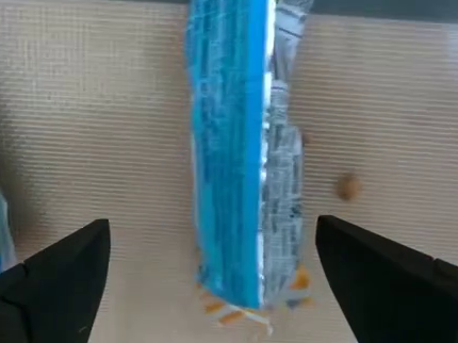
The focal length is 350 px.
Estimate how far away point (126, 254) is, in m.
0.13
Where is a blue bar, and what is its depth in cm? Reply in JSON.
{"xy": [235, 142], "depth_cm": 8.3}
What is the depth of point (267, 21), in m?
0.07
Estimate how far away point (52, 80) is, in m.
0.11
